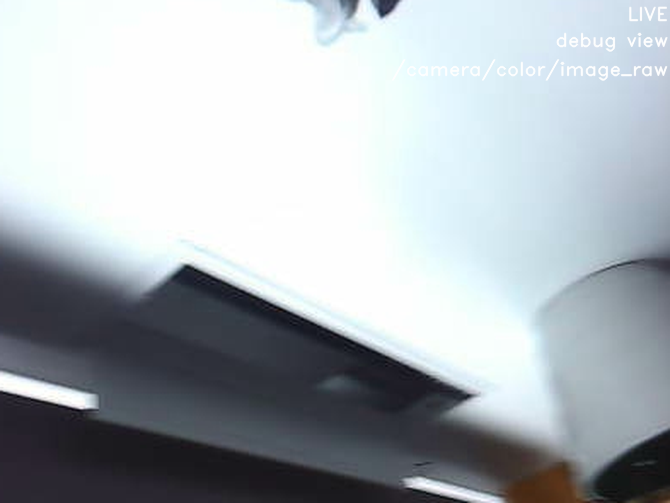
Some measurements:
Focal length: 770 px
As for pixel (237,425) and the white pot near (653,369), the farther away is pixel (237,425).
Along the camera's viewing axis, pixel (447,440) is 799 mm out.
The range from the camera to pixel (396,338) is 596 mm.
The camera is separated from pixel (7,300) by 446 mm.
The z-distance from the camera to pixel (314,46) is 370 mm.
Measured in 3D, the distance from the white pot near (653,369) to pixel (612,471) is 105 mm.
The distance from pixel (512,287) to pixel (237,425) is 229 mm.
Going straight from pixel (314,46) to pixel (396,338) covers 284 mm.
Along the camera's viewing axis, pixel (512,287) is 573 mm out.
